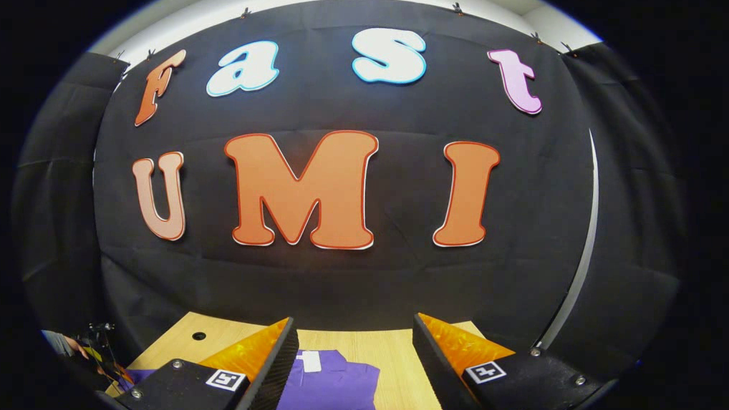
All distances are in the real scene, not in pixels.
Input: For the log: distance between point x=272, y=298 and point x=326, y=106?
Output: 61 cm
Input: How far is point x=272, y=298 from where the picture was taken?
Output: 59 cm
Input: Which of point x=394, y=371 and point x=525, y=228 is at the greater distance from the camera?
Output: Point x=525, y=228
Input: how far away is point x=326, y=106 from the camera in this shot
Output: 47 cm
